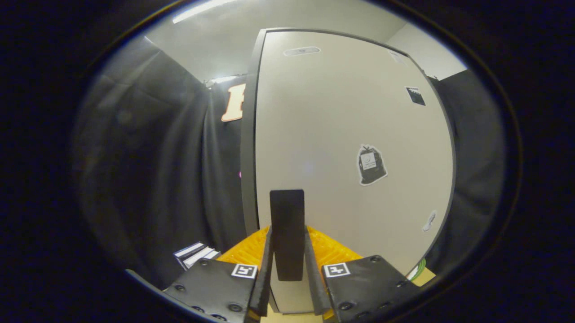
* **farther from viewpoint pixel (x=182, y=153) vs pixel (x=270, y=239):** Pixel (x=182, y=153).
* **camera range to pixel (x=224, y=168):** 71.2 cm.
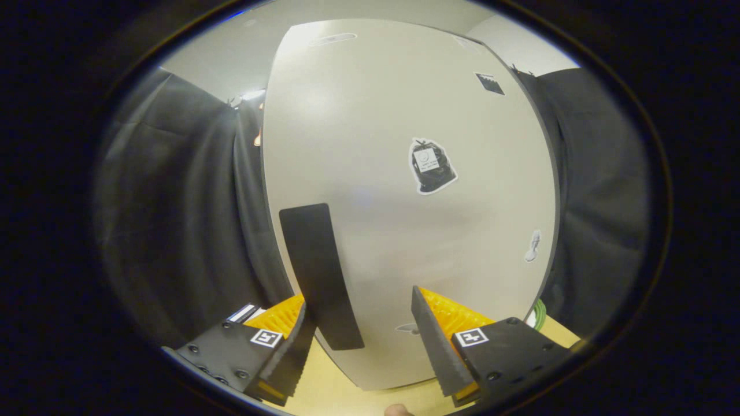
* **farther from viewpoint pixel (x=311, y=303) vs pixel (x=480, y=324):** Pixel (x=311, y=303).
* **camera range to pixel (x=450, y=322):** 9.9 cm.
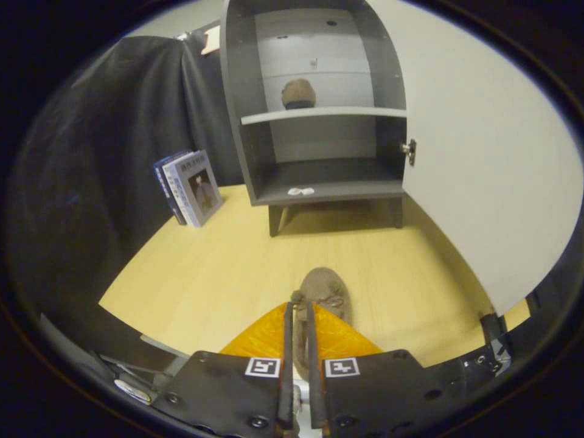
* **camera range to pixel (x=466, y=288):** 25.5 cm.
